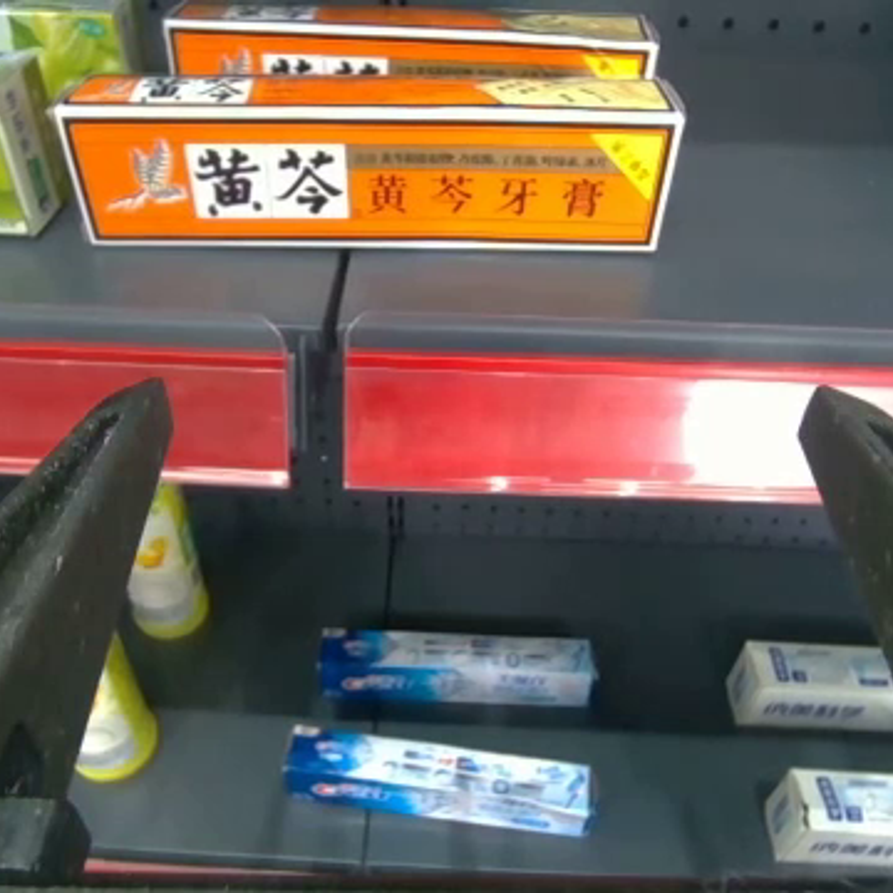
* **real length of the orange box at (375,162) (mm):** 188
* **the orange box at (375,162) aperture needed (mm):** 50
* **the white toothpaste box at (804,685) camera range (mm):** 579
* **lens-to-orange box at (375,162) distance (mm):** 253
